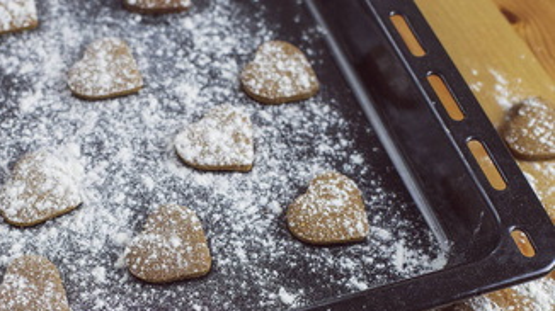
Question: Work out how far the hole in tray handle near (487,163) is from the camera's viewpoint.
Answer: 705 mm

